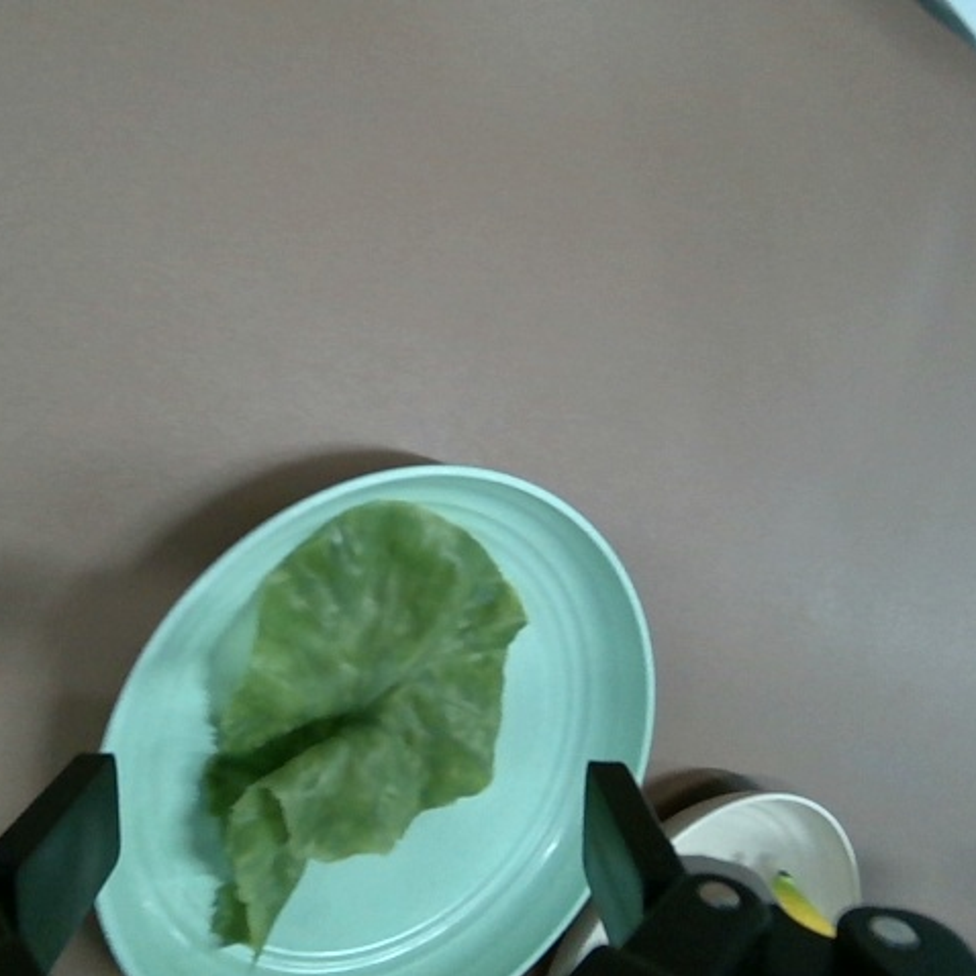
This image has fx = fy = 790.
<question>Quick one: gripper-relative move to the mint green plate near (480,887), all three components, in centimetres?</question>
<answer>4 cm right / 10 cm down / 13 cm forward.</answer>
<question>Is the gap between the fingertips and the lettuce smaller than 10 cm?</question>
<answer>Yes.</answer>
